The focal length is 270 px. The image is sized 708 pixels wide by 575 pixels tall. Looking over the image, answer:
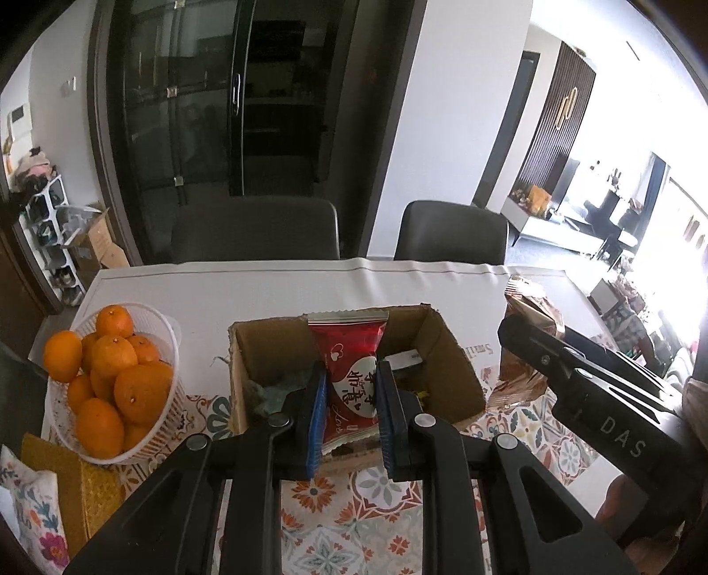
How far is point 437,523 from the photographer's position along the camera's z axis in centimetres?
3.9

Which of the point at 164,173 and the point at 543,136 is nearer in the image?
the point at 164,173

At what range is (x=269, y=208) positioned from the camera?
50.7 centimetres

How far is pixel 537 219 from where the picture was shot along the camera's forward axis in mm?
2082

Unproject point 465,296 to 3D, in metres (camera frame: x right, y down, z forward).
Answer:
(0.256, -0.010, 0.571)

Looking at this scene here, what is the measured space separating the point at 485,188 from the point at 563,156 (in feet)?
3.557

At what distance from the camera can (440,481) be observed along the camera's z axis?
4.9 centimetres

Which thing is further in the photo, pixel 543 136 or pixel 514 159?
pixel 514 159

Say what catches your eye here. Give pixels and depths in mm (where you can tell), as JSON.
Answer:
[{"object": "red snack packet", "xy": [350, 376], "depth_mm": 106}, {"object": "open cardboard box", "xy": [447, 354], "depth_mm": 294}, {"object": "yellow woven mat", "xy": [75, 491]}, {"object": "floral cloth", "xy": [31, 509]}, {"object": "gold packet", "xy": [531, 310], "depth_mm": 121}]

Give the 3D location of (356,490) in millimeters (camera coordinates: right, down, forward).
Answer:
(7, 241, 284)

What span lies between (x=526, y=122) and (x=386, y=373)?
119.60 inches

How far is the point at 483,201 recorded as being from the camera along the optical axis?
278.0 cm

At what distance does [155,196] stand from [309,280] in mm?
1311

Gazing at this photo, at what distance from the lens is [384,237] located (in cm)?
158.1

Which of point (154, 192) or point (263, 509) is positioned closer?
point (263, 509)

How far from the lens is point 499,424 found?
0.369m

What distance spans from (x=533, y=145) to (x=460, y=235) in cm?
234.5

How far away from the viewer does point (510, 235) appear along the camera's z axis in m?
2.375
